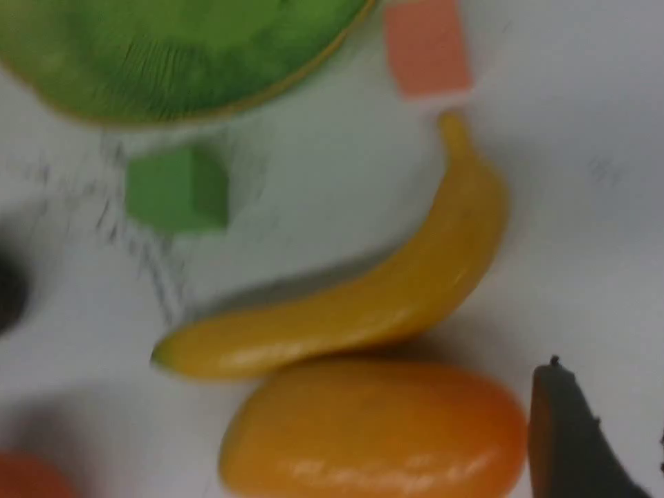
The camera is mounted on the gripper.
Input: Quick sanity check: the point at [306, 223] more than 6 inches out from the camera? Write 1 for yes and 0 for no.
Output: 1
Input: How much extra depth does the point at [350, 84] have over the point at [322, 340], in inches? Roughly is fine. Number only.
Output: 3
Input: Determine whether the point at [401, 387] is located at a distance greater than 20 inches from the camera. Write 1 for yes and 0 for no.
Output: 0
